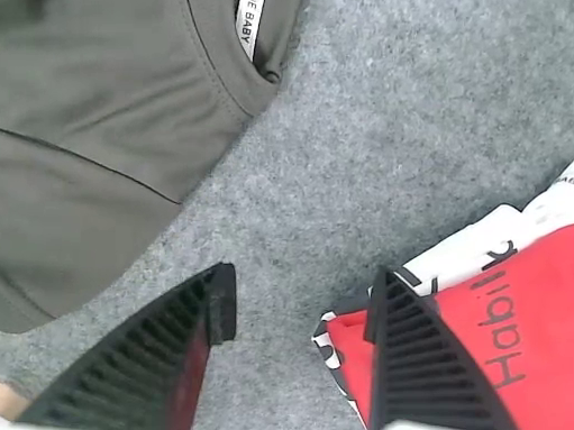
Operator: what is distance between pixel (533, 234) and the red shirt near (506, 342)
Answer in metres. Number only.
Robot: 0.05
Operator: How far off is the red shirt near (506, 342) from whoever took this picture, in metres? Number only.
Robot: 0.24
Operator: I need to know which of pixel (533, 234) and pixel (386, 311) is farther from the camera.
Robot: pixel (533, 234)
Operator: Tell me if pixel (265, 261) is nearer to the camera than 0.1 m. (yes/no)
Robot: No
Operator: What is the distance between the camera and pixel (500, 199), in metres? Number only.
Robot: 0.27
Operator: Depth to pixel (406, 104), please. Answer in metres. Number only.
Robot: 0.24
